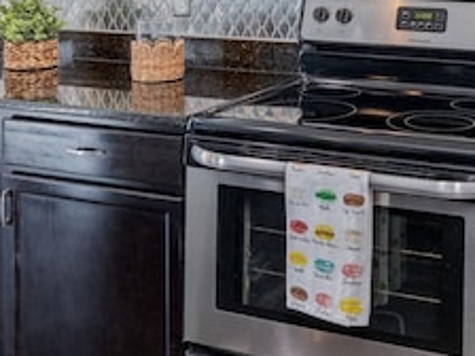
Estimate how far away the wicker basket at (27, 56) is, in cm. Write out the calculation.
Endpoints: (2, 56), (60, 53)
True size ≈ 17.5 cm
Apparent size = sqrt((60 - 2)^2 + (56 - 53)^2) = 58 px
Focal length ≈ 960 px
Depth = focal length * true size / apparent size = 960 * 17.5 / 58 = 289.7 cm
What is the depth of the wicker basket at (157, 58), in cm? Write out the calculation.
Endpoints: (129, 62), (185, 61)
True size ≈ 16.5 cm
Apparent size = sqrt((185 - 129)^2 + (62 - 61)^2) = 56 px
Depth = focal length * true size / apparent size = 960 * 16.5 / 56 = 282.9 cm
